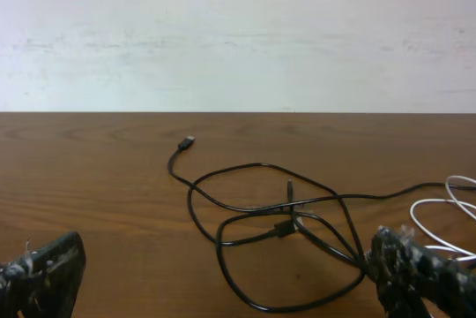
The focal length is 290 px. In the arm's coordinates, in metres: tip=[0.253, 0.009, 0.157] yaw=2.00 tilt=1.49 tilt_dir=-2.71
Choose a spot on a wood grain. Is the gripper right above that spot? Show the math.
Wood grain: at (51, 173)
Going straight down, the gripper lands: below the image
Offset right in the image ≈ -0.267 m
Offset up in the image ≈ 0.297 m
Image right, in the arm's axes = (cos(yaw), sin(yaw)) = (cos(2.00), sin(2.00)) = (-0.416, 0.909)
Image up, in the arm's axes = (-sin(yaw), cos(yaw)) = (-0.909, -0.416)
Move = offset right * image right + offset up * image up = -0.267 * (-0.416, 0.909) + 0.297 * (-0.909, -0.416) = (-0.159, -0.366) m
Goal = tip + move = (0.253, 0.009) + (-0.159, -0.366) = (0.094, -0.357) m
Distance to move = sqrt((-0.159)^2 + (-0.366)^2) = 0.399 m
Lined up (within 0.02 m)? 0.399 >= 0.02, so no
